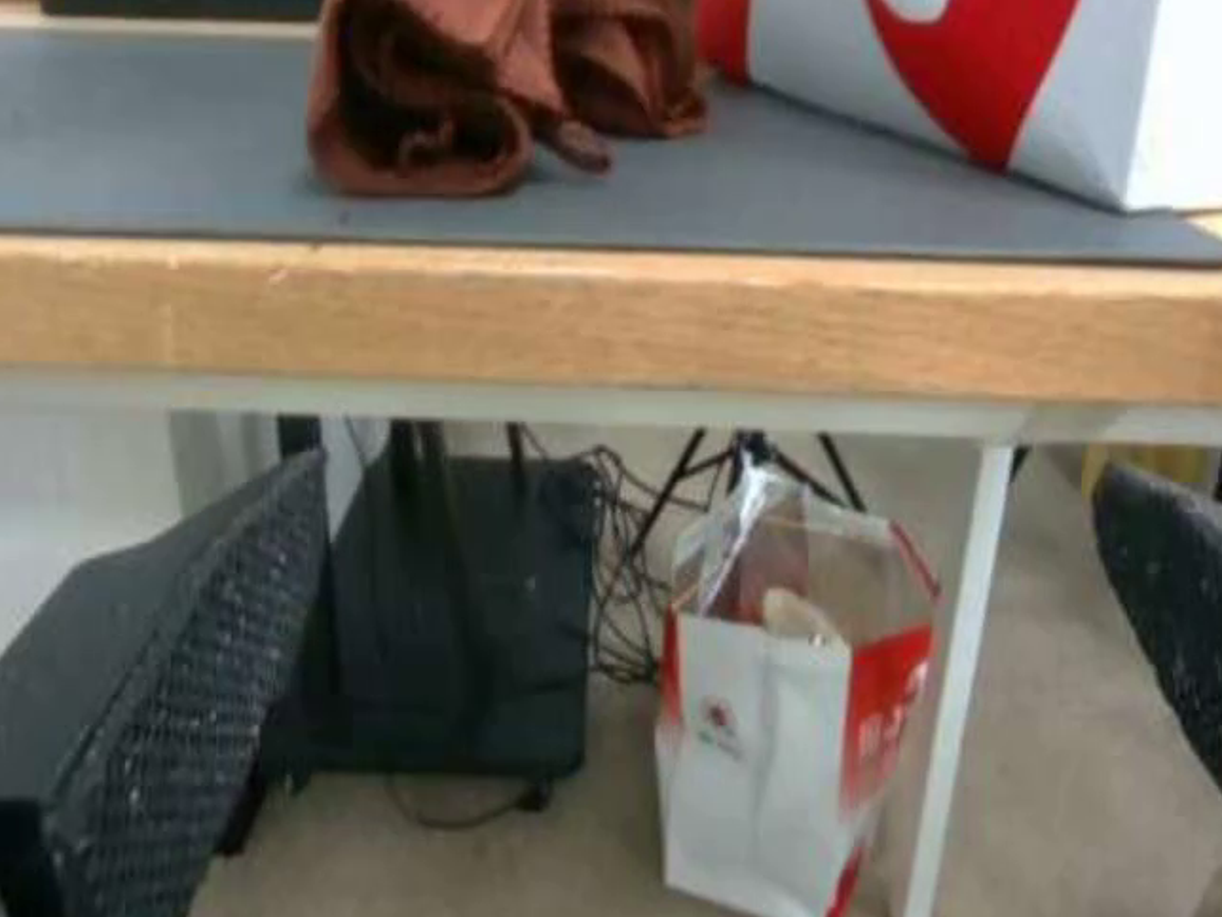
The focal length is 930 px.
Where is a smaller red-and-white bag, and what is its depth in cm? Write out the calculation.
Location: (788, 741)
Edge pixels: (661, 656), (906, 743)
Span in pixels = sqrt((906 - 661)^2 + (743 - 656)^2) = 260 px
Actual span ≈ 28.7 cm
Distance = focal length * actual span / span in pixels = 930 * 28.7 / 260 = 102.7 cm
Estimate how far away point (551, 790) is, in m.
1.21
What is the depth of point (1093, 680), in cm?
143.3
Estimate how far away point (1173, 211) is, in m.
0.29
